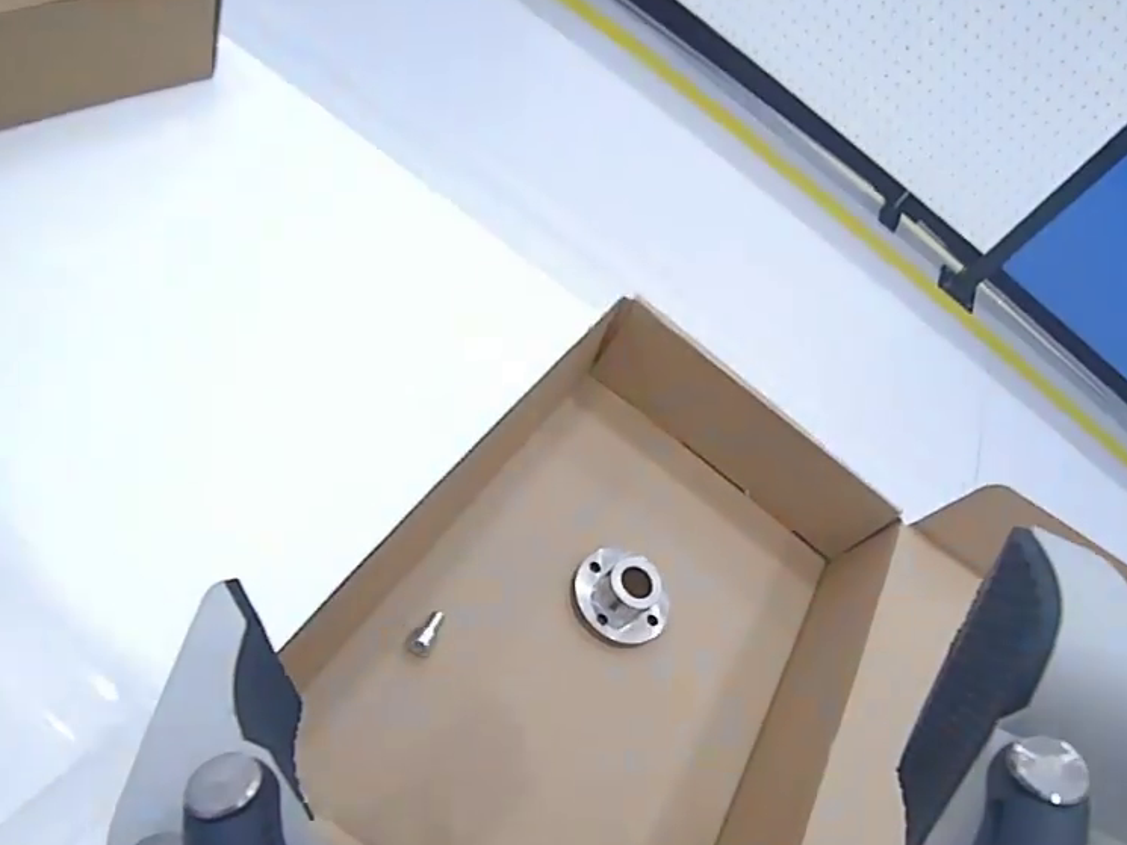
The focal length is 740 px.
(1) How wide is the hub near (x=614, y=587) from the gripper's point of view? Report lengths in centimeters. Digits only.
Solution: 5
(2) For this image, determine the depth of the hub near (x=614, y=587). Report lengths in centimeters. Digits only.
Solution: 36
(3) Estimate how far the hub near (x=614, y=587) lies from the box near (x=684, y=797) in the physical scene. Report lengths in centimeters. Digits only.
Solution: 10
